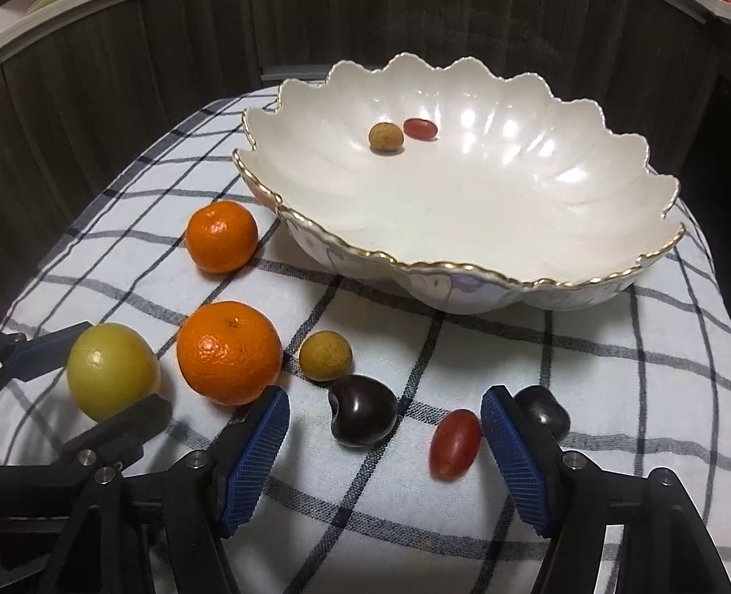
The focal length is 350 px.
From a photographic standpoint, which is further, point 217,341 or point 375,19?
point 375,19

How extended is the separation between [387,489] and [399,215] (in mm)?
157

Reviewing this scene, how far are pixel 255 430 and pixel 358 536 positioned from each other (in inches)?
2.42

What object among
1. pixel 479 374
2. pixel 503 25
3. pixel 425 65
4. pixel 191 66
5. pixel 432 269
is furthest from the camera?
pixel 191 66

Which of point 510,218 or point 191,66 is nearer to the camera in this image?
point 510,218

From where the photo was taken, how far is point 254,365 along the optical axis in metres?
0.125

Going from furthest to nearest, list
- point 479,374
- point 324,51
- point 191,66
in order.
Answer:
point 191,66 > point 324,51 > point 479,374

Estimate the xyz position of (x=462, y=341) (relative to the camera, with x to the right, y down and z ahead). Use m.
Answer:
(0.047, 0.022, 0.163)

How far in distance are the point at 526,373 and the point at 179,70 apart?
103.9 centimetres

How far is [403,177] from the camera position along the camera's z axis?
0.240 metres

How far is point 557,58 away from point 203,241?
0.683 meters

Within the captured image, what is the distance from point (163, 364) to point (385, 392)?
4.61 inches

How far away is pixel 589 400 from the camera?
13.5 centimetres

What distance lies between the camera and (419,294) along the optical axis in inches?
5.16

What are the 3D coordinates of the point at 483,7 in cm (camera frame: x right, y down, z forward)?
(20.7, -53.4, 43.9)

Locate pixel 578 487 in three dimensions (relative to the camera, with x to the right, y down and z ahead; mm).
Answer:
(49, 45, 60)

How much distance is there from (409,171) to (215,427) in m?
0.212

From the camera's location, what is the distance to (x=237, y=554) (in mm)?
101

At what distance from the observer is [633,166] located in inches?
7.07

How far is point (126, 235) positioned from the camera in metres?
0.222

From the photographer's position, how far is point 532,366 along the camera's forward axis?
15.1cm

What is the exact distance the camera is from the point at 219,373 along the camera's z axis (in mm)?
120

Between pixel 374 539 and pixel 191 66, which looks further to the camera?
pixel 191 66
